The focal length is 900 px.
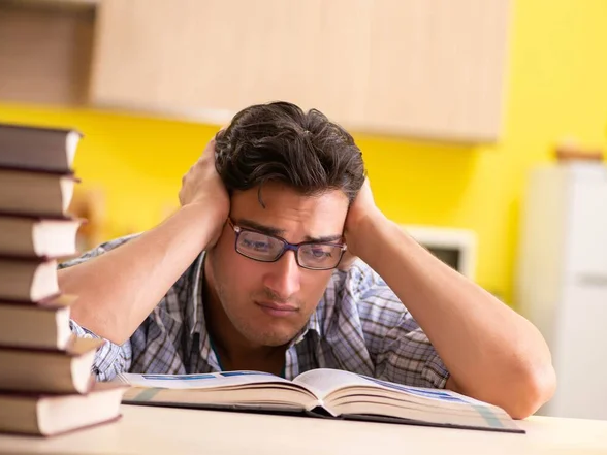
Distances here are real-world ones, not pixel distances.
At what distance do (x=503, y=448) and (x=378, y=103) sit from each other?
266 cm

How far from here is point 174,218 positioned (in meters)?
1.55

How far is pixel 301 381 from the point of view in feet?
3.87

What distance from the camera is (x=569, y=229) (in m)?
3.68

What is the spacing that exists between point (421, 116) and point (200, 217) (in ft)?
6.92

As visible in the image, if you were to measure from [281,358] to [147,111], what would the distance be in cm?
195

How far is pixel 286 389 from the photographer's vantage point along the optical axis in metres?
1.06

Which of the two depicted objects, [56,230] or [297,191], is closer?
[56,230]

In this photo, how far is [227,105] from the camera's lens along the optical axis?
3.37 meters

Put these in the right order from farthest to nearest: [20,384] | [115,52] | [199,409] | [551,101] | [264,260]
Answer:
[551,101], [115,52], [264,260], [199,409], [20,384]

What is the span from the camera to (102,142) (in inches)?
152

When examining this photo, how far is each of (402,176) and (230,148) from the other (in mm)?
2498

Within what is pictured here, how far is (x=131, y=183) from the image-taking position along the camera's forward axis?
388 cm

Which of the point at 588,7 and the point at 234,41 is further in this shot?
the point at 588,7

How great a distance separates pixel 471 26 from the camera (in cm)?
355

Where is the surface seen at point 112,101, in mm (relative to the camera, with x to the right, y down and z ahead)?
(-711, -468, 3328)

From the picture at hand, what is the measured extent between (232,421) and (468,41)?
2.86 metres

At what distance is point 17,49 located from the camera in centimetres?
326

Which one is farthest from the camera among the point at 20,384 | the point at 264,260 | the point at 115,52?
the point at 115,52

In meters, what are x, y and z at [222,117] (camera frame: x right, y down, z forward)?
(-0.32, -0.44, 3.55)

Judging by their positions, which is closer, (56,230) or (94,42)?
(56,230)

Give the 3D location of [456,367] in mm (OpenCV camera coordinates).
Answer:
(239, 219, 1402)

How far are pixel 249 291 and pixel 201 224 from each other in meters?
0.15
